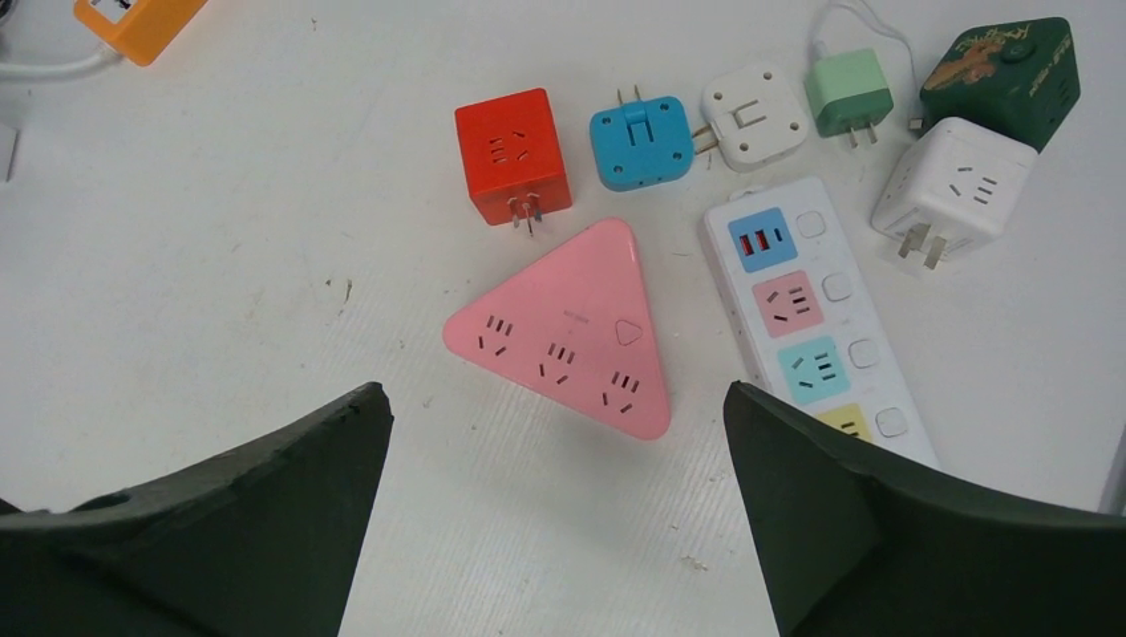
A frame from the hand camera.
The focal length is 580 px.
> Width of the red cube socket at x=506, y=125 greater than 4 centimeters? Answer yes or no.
Yes.
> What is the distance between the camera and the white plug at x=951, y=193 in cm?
32
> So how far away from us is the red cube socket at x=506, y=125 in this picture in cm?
34
